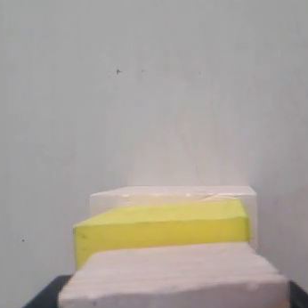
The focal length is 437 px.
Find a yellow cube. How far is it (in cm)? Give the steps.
Pixel: (158, 228)
Endpoints: (75, 242), (246, 213)
Size in the image = √((246 - 75)² + (242 - 213)²) = 173 px
Physical size ≈ 5.9 cm
Depth = focal length · physical size / size in the image = 437 · 5.9 / 173 = 14.9 cm
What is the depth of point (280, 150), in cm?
27.5
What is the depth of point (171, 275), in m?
0.097
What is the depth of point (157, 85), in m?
0.283
